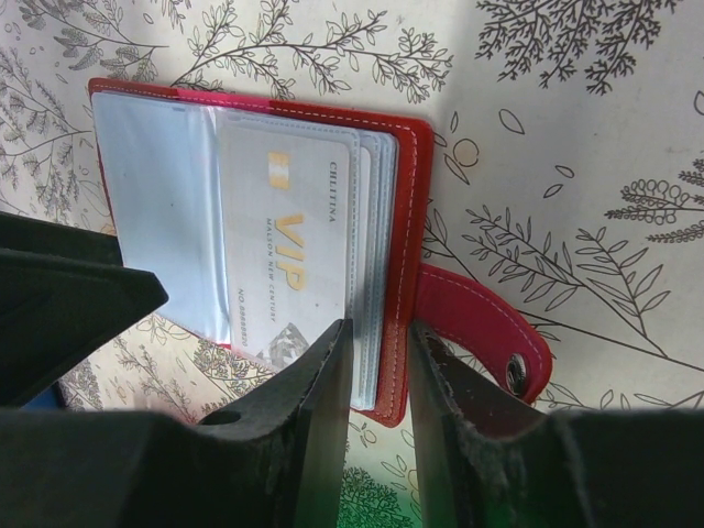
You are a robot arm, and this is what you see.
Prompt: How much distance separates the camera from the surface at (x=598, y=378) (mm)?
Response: about 121mm

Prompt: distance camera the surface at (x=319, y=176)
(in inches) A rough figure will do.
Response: about 6in

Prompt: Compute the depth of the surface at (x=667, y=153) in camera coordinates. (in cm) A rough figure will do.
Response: about 10cm

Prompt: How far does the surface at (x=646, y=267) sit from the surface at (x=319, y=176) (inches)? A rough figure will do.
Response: about 4in

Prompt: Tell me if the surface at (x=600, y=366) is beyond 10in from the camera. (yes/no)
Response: no

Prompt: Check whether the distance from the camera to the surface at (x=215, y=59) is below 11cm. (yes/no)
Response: no

